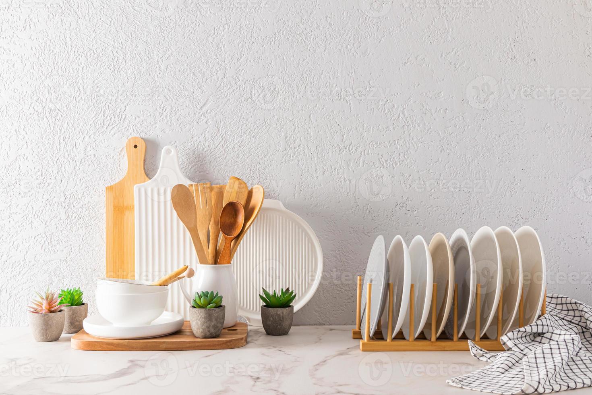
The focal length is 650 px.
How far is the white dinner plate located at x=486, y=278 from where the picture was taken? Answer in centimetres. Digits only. 149.8
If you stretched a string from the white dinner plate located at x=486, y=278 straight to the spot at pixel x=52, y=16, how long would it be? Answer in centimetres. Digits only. 124.4
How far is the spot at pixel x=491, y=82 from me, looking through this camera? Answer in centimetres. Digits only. 167.5
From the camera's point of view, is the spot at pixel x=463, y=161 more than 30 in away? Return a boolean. True
